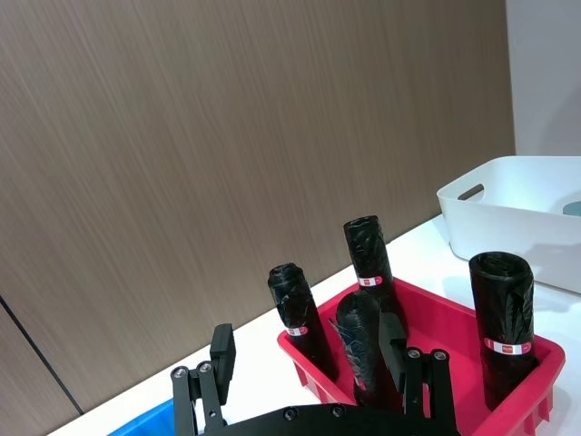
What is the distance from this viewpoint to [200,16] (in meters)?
0.486

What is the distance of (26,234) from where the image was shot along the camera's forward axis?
445mm

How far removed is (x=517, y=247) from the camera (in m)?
0.481

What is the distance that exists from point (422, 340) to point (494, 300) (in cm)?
18.9

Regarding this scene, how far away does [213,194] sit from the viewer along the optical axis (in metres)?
0.541

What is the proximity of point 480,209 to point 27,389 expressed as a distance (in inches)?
26.24

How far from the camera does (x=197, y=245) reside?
1.788 ft

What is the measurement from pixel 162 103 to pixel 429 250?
19.88 inches

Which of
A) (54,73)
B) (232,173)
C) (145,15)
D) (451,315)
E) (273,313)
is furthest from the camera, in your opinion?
(273,313)

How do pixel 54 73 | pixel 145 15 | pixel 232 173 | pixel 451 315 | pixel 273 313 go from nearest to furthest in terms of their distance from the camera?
pixel 451 315 → pixel 54 73 → pixel 145 15 → pixel 232 173 → pixel 273 313

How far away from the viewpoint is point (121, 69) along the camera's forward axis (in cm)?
45.8

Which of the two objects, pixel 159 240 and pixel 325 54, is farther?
pixel 325 54

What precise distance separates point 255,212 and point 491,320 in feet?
1.223

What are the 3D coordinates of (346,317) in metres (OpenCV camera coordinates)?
(0.044, 0.083, 0.287)

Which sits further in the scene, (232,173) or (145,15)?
(232,173)

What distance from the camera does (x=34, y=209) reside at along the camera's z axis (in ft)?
1.457

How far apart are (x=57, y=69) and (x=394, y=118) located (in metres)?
0.530

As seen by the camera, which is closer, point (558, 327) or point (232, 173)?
point (558, 327)

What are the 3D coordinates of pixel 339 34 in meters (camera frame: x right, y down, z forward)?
(0.077, -0.294, 0.583)

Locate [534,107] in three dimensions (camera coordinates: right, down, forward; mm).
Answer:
(519, -227, 759)

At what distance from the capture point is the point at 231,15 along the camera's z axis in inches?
19.84

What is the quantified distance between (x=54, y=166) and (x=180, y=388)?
41.0cm

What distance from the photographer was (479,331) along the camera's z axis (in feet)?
1.019
